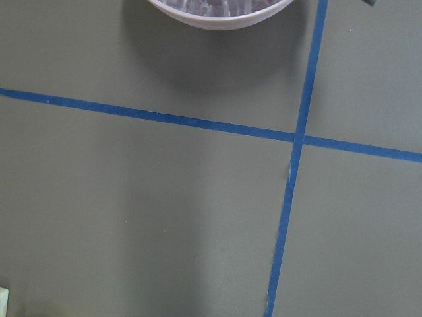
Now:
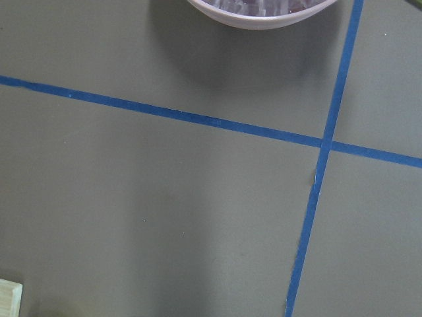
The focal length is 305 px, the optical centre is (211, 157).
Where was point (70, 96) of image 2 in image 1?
[48, 102]
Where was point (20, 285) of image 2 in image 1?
[6, 290]
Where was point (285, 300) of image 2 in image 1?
[267, 293]
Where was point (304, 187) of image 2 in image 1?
[279, 182]
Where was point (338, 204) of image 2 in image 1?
[313, 196]
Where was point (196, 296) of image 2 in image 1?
[180, 293]
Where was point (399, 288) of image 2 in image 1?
[376, 276]
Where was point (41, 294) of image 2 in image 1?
[28, 298]
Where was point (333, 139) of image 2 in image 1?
[306, 134]
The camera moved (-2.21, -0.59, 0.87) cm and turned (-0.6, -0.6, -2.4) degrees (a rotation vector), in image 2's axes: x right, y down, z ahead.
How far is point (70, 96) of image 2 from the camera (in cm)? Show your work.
Match in image 1: (48, 102)
Lens distortion: small
With the camera's turn undone = (48, 102) rotated by (0.6, 0.6, 2.4) degrees = (54, 92)
Disparity in x = 54 - 70 = -16 px
Pixels from centre = 54 - 211 = -157 px
Depth = (focal length · move right - pixels from centre · move ahead) / disparity = (305 · (-2.21) - (-157) · 0.87) / (-16) = (-674.05 - (-136.59)) / (-16) = -537.46 / (-16) = 33.6 cm
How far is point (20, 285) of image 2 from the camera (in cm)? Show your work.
Match in image 1: (6, 290)
Lens distortion: small
With the camera's turn undone = (6, 290) rotated by (0.6, 0.6, 2.4) degrees = (6, 277)
Disparity in x = 6 - 20 = -14 px
Pixels from centre = 6 - 211 = -205 px
Depth = (focal length · move right - pixels from centre · move ahead) / disparity = (305 · (-2.21) - (-205) · 0.87) / (-14) = (-674.05 - (-178.35)) / (-14) = -495.7 / (-14) = 35.4 cm
